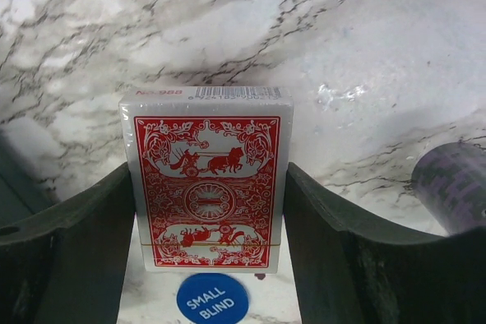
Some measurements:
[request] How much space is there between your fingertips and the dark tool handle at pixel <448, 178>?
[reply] 10.9 cm
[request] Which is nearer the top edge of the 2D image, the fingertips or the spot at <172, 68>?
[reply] the spot at <172, 68>
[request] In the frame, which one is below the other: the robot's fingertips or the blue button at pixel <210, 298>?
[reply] the blue button at pixel <210, 298>
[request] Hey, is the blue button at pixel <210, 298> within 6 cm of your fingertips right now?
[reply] no
